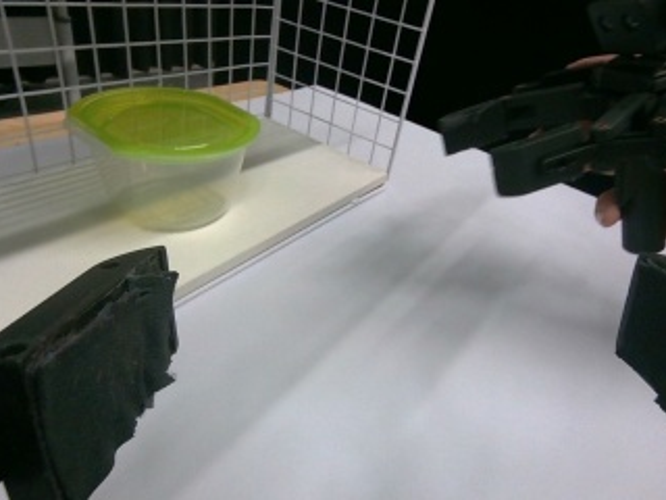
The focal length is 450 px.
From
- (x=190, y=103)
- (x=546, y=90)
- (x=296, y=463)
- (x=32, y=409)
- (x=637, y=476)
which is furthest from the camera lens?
(x=190, y=103)

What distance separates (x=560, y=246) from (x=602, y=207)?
14.4 centimetres

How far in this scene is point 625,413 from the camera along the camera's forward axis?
25.1 centimetres

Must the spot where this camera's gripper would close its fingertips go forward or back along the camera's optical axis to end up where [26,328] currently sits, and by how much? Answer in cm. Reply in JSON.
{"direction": "back", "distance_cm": 5.1}

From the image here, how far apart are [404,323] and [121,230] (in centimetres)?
18.5

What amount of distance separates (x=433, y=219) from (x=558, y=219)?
14.3 centimetres

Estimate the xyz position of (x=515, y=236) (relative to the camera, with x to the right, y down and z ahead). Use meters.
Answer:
(0.164, -0.012, 0.397)

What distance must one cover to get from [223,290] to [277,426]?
0.320ft

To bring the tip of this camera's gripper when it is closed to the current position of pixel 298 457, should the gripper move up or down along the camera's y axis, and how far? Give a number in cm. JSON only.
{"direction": "down", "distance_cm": 8.4}

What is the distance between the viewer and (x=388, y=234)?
0.365 meters

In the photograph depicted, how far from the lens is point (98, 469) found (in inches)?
2.70

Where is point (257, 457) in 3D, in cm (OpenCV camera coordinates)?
(-3.3, 9.0, 19.7)

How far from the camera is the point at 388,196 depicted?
416mm

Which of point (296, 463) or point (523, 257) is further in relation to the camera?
point (523, 257)

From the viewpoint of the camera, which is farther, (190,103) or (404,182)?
(404,182)

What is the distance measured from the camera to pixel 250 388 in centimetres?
22.5

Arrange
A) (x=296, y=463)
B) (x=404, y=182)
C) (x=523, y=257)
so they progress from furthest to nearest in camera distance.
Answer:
1. (x=404, y=182)
2. (x=523, y=257)
3. (x=296, y=463)

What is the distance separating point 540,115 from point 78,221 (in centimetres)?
29.0

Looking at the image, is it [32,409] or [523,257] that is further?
[523,257]

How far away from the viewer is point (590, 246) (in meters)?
0.407

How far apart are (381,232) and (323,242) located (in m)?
0.054

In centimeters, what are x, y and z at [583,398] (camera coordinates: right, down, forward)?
(14.6, 8.7, 25.5)

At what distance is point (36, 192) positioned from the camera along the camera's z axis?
0.301 metres

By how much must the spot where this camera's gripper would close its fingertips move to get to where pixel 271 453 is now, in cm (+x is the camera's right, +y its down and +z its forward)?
(-4.2, 8.2, 8.7)

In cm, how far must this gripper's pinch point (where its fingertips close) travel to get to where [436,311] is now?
19.4

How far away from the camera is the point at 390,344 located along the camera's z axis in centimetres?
26.5

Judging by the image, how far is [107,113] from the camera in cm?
28.4
